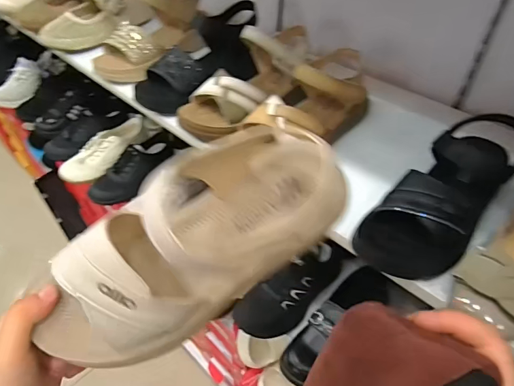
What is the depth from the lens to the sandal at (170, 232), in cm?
26.0
